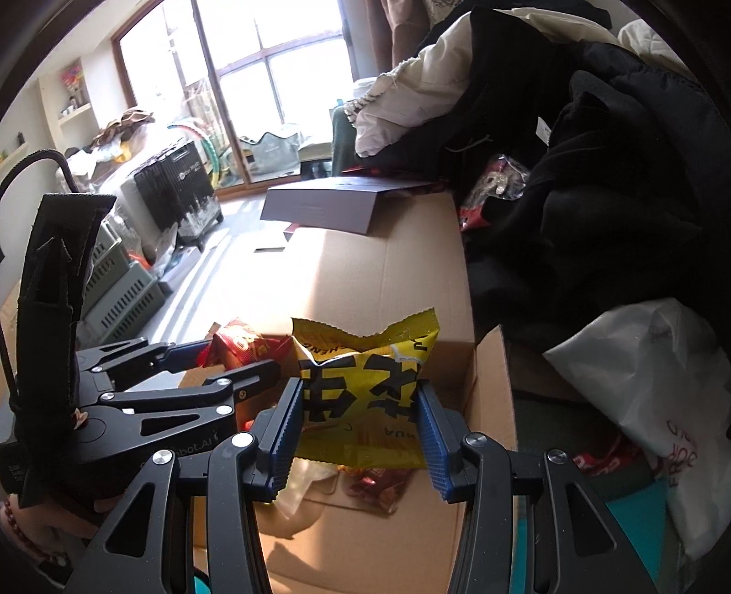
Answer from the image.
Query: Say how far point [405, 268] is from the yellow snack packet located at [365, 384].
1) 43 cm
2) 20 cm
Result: 2)
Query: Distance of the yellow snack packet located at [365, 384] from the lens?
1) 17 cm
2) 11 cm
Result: 2)
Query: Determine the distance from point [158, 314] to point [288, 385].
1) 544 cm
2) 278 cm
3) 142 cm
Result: 3)
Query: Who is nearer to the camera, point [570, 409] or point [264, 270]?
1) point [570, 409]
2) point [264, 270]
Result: 1)
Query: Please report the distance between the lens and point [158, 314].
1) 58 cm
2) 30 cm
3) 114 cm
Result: 3)
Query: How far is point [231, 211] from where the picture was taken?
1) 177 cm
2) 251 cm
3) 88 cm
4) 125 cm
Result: 1)
